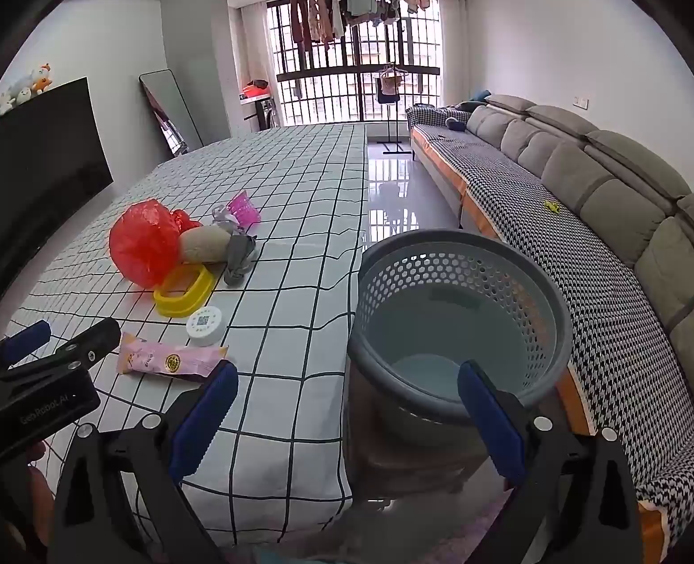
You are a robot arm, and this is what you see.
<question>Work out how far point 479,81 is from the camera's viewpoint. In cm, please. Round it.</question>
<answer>Roughly 247 centimetres from the viewpoint.</answer>
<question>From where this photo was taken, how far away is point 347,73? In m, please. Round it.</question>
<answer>Close to 3.01 metres.</answer>
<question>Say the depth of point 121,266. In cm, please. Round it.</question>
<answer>About 23 centimetres from the camera.</answer>
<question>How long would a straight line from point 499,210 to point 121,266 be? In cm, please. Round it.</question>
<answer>Looks like 113 centimetres.</answer>
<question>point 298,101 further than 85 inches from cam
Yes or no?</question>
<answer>Yes.</answer>
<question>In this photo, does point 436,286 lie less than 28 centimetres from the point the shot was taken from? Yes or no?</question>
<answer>No.</answer>
